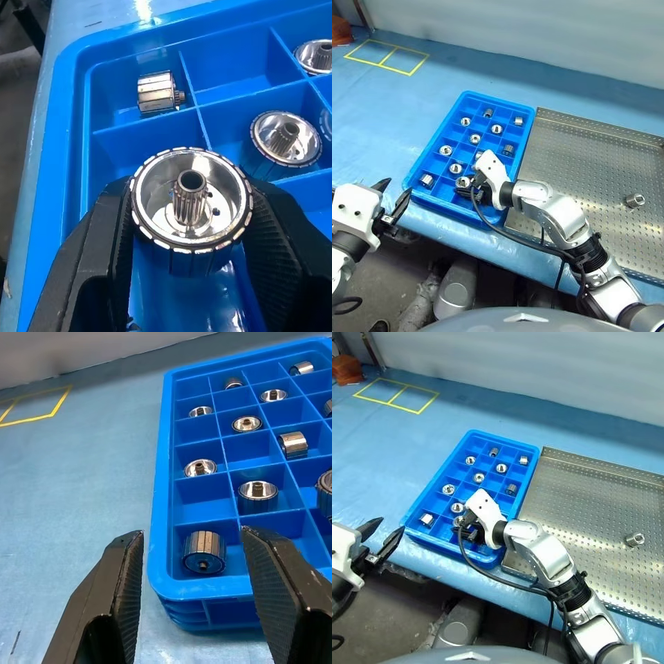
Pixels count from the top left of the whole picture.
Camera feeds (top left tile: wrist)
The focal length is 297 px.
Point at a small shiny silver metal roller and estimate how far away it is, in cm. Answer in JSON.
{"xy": [189, 201], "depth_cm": 7.9}
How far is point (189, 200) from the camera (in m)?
0.079
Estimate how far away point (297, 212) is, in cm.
7.3
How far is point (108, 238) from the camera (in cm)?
6.7
